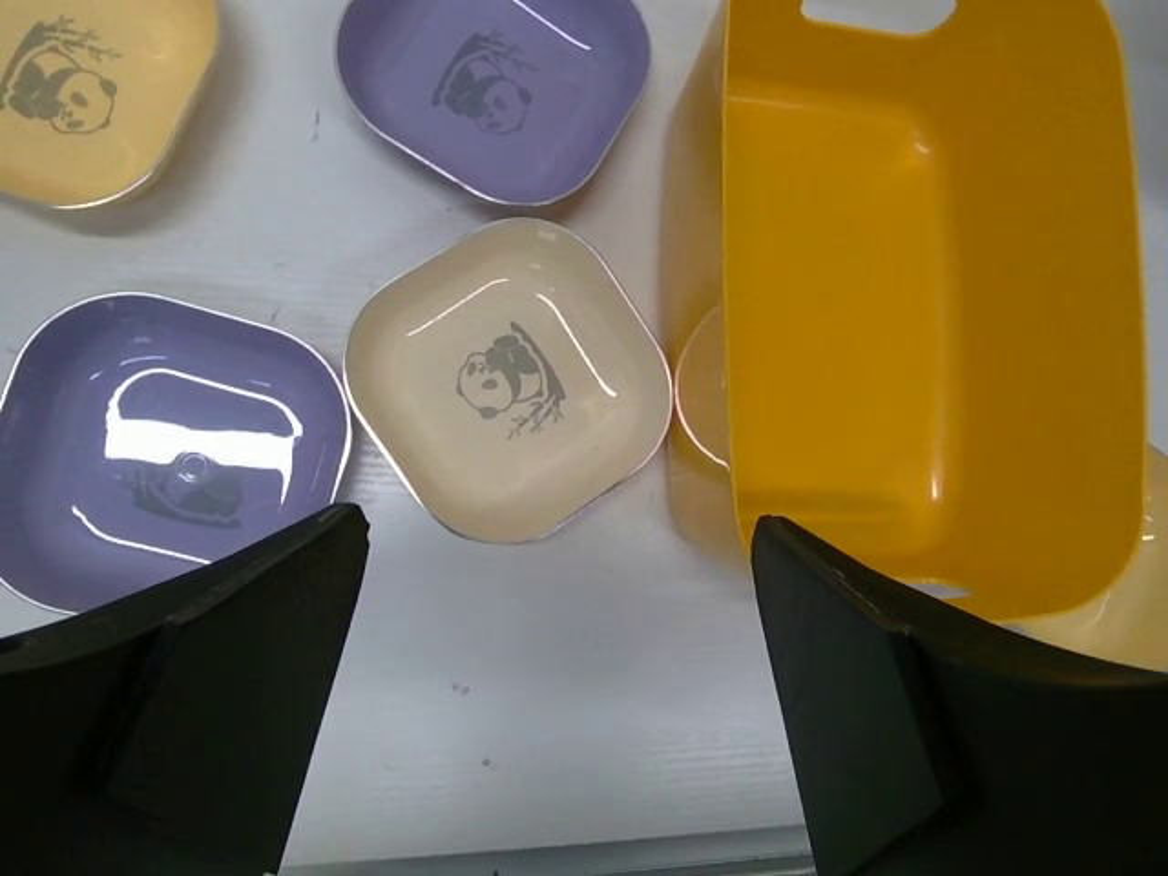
- Would you mind estimating how wide the cream plate at (508, 375) is?
[1] 31 cm [2] 66 cm [3] 14 cm [4] 7 cm
- [3] 14 cm
- Between the lavender plate at (513, 95) and the yellow plate at (103, 73), how far is it?
[1] 2 cm [2] 4 cm [3] 20 cm [4] 9 cm
- [3] 20 cm
- What's the depth to the lavender plate at (513, 95)?
[1] 63 cm [2] 39 cm
- [2] 39 cm
